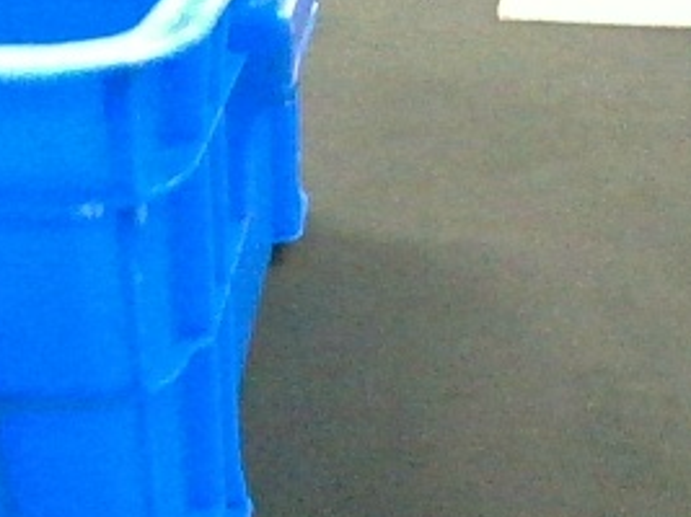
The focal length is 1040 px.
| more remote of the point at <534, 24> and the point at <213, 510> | The point at <534, 24>. |
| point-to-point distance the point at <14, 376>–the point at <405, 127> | 50.8 centimeters. |
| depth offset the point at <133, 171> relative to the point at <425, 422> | -17.7 centimeters. |
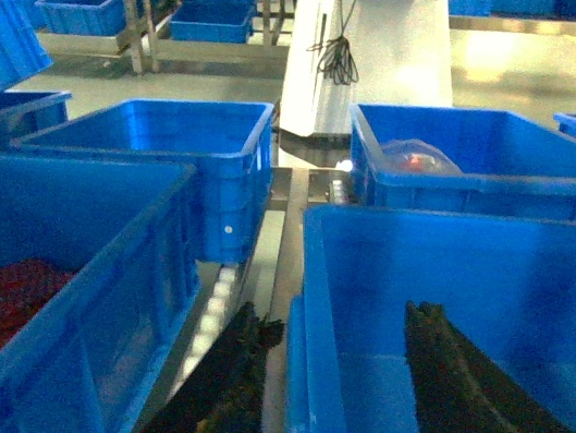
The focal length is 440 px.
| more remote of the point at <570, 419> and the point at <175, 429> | The point at <570, 419>. |
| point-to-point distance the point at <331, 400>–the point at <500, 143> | 85.9 centimeters. |
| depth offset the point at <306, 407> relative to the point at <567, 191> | -28.7 centimeters. |
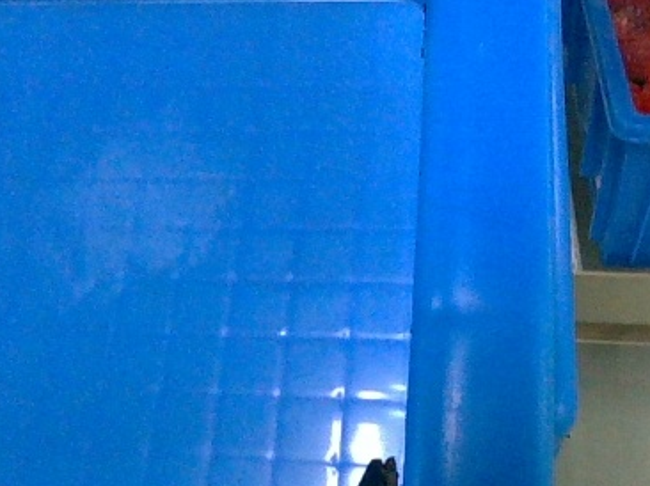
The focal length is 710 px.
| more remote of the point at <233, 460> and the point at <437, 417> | The point at <233, 460>. |
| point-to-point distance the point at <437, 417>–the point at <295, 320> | 18.8 centimeters. |
